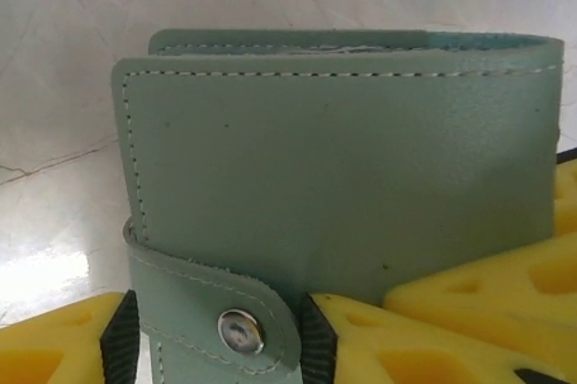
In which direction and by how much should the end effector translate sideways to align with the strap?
0.4 centimeters left

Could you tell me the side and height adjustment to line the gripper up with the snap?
0.4 centimeters right, then 0.1 centimeters down

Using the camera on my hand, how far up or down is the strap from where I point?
0.4 centimeters up

